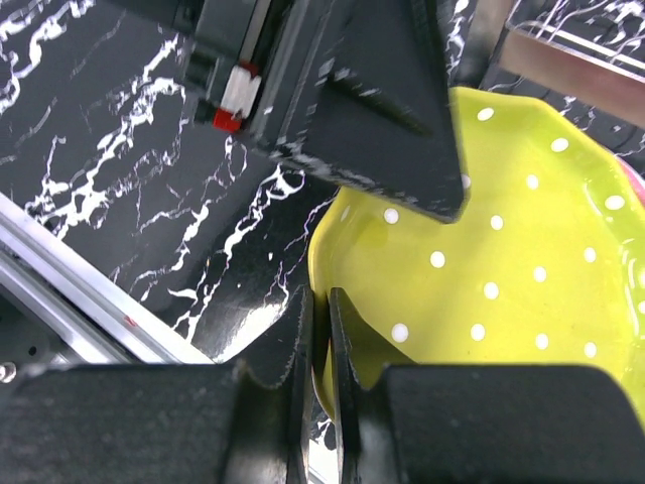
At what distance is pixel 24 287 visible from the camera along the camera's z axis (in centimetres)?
29.8

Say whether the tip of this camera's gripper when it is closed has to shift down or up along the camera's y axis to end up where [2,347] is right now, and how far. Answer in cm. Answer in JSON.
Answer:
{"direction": "down", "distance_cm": 5.3}

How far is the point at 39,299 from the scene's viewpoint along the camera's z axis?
294 millimetres

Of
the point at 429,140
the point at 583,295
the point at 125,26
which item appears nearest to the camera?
the point at 429,140

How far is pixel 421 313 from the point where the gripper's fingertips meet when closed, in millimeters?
47

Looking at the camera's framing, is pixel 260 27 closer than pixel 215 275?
Yes

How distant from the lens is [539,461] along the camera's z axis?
0.029 metres

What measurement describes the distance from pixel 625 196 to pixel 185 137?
294 millimetres

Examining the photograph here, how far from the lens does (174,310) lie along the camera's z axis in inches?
11.00

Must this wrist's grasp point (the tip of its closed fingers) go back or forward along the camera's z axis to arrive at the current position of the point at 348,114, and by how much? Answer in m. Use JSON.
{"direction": "back", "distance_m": 0.046}

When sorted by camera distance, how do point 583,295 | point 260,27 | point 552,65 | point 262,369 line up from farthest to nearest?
1. point 552,65
2. point 583,295
3. point 260,27
4. point 262,369

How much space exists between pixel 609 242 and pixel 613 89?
0.086 metres

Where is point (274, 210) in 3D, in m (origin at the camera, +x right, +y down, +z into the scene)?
(-0.038, -0.026, 0.289)

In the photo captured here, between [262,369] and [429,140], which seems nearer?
[262,369]

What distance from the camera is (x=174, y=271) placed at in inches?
11.29

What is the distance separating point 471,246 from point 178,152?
0.781 ft

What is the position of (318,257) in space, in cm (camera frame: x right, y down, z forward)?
(-0.3, 0.4, 14.3)

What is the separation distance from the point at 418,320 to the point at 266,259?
0.465 ft

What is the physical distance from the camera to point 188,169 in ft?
1.006

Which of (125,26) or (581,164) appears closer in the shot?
(581,164)

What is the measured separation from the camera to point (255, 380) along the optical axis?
0.040 m

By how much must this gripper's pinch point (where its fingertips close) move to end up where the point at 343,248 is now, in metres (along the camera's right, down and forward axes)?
(0.008, -0.018, 0.010)

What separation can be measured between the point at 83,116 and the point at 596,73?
374 millimetres

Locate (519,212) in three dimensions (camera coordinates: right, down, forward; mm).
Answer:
(93, -16, 190)

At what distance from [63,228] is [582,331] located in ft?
1.165

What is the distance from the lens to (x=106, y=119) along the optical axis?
329 millimetres

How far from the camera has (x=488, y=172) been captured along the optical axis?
0.188 meters
